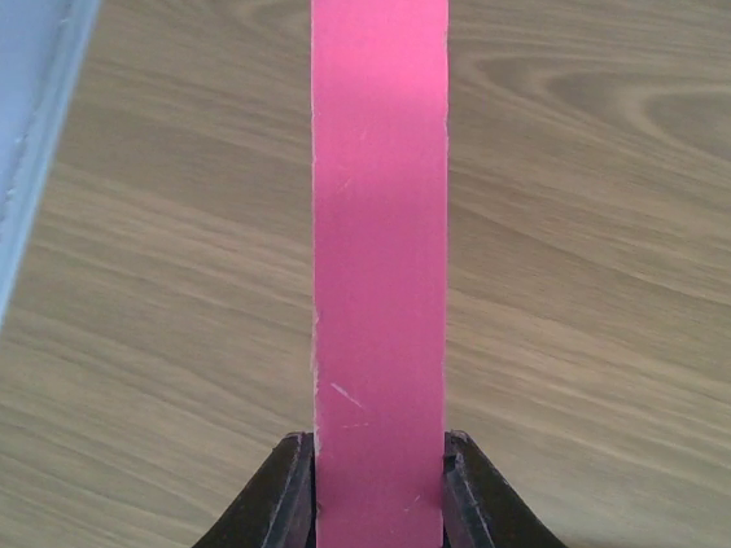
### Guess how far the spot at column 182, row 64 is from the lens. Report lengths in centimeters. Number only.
22.1

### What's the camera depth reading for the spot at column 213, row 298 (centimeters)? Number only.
21.2

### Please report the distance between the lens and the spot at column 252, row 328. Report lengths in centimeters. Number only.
20.9

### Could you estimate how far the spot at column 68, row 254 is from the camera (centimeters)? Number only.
22.4

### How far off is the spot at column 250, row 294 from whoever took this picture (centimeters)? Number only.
21.0

